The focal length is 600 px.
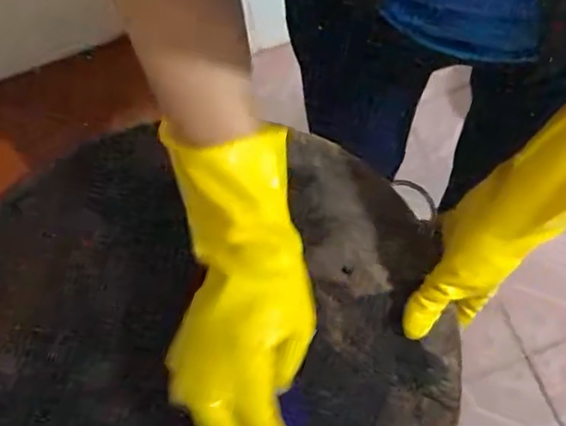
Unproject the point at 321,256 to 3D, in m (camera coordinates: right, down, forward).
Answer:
(0.034, 0.037, 0.502)

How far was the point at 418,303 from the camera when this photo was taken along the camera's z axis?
459 millimetres

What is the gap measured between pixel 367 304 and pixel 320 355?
0.06 m

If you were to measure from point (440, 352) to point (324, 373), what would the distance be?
94mm

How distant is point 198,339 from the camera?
41.5 centimetres

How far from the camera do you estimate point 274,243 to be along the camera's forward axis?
1.371ft

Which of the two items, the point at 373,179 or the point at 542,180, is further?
the point at 373,179

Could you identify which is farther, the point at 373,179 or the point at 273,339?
the point at 373,179

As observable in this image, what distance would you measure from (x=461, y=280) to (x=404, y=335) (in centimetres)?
6.5

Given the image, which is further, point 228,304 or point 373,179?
point 373,179

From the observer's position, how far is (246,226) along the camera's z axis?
1.355 ft

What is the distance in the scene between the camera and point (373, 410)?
1.496 ft

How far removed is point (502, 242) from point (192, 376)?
23.2 centimetres

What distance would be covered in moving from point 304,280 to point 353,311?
0.260 feet

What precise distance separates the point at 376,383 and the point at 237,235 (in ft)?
0.54

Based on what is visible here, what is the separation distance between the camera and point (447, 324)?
0.47 metres

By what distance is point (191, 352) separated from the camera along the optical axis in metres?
0.42

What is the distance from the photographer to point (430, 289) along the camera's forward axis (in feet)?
1.49

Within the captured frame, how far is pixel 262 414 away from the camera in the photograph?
0.40m

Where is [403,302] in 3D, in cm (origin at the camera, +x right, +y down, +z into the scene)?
(9.8, 7.3, 47.6)

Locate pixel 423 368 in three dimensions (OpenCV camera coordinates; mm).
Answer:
(111, 122, 456)
